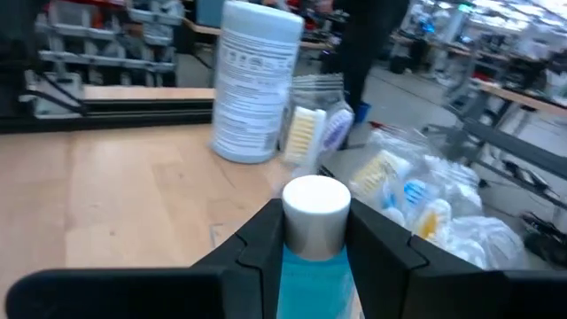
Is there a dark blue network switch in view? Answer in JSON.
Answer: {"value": false}
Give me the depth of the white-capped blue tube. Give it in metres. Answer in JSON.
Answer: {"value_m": 0.09}
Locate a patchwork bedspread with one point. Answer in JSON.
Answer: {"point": null}
